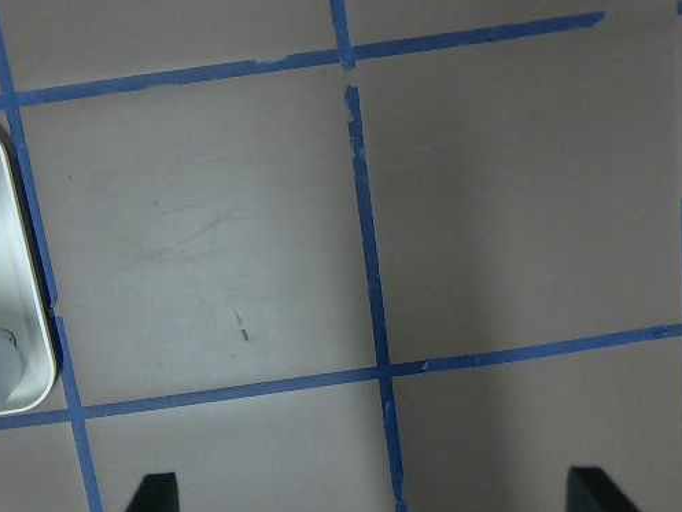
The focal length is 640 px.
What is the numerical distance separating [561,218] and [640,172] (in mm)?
66

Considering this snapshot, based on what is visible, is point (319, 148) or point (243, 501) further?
point (243, 501)

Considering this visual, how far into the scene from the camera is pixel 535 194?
47.5cm

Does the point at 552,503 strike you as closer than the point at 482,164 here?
No

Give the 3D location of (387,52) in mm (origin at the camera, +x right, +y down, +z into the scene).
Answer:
(33, -143, 450)

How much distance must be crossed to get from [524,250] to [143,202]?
0.285m

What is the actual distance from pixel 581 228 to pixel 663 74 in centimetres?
12.3

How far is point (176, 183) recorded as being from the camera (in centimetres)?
45.8

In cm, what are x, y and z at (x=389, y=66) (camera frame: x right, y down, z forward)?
(3.4, -13.4, 45.2)

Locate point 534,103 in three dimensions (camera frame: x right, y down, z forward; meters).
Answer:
(0.139, -0.110, 0.463)

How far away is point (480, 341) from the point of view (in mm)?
494

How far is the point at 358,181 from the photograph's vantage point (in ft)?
1.528

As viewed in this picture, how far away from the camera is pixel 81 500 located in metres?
0.499

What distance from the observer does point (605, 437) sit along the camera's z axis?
51.5 cm

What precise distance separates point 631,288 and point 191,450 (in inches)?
14.28

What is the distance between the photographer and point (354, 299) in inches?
18.98

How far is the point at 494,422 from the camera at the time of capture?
50.7 cm

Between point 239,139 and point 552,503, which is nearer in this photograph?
point 239,139

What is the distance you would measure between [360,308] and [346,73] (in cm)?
17.2

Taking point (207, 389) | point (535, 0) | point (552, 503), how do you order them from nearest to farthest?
point (535, 0), point (207, 389), point (552, 503)

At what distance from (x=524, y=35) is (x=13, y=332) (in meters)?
0.432

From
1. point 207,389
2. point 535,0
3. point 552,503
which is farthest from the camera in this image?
point 552,503

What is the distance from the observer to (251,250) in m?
0.471
